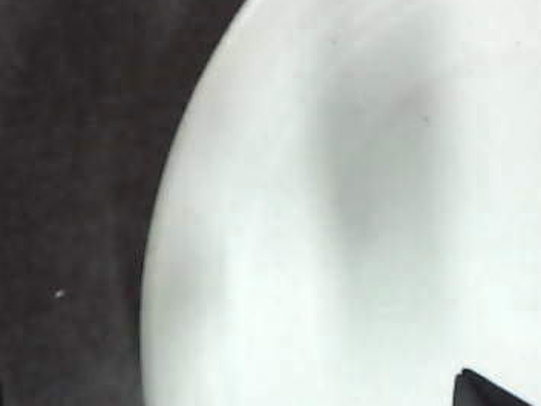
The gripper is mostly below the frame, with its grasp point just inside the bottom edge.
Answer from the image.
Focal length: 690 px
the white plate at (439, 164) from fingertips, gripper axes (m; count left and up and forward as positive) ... -0.048, 0.027, 0.053
